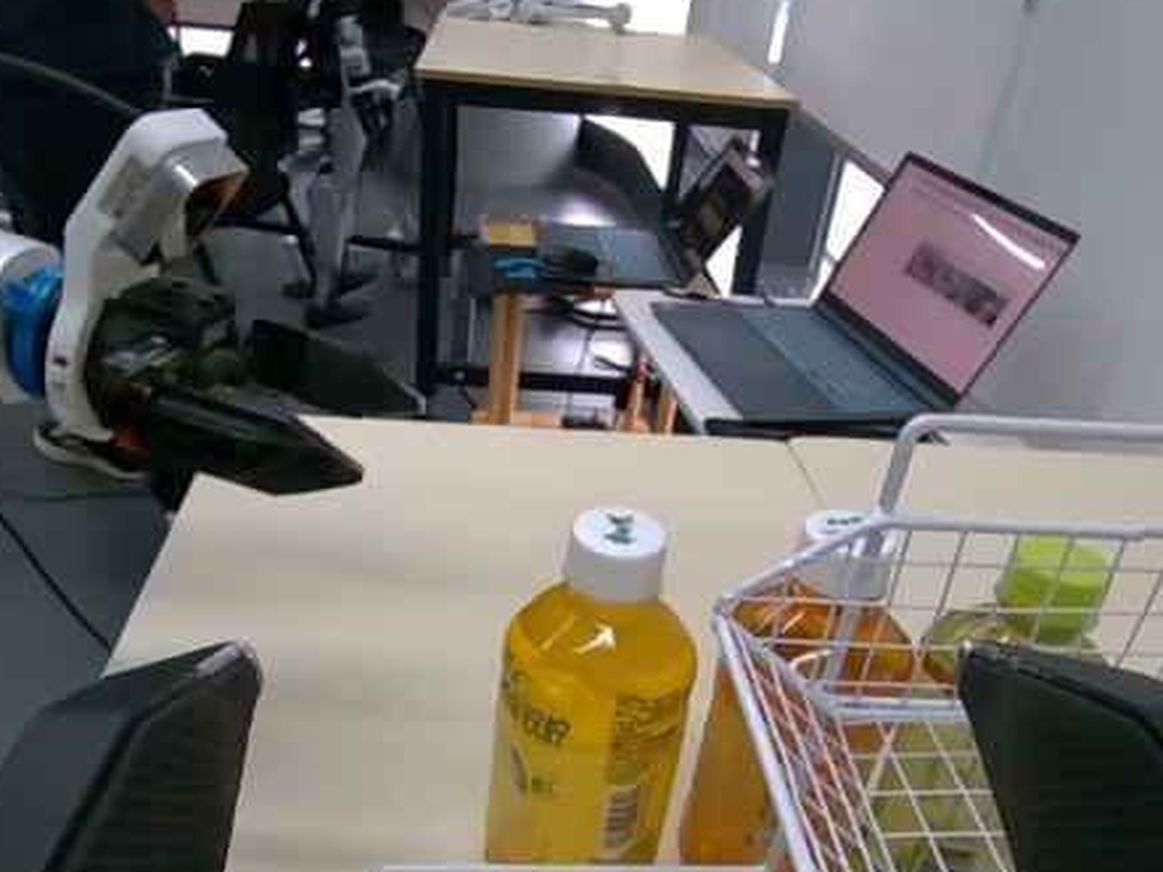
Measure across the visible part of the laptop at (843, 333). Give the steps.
Actual span: about 35.0 cm
Endpoints: (730, 402), (1038, 217)
Apparent span = sqrt((1038 - 730)^2 + (402 - 217)^2) = 359 px
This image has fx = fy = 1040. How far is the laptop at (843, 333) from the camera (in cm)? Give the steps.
Distance = focal length * actual span / apparent span = 1040 * 35.0 / 359 = 101.4 cm
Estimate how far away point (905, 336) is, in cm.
112.1
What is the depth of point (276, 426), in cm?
33.9
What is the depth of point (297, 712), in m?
0.456
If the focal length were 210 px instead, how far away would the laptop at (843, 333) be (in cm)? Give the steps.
Distance = focal length * actual span / apparent span = 210 * 35.0 / 359 = 20.5 cm
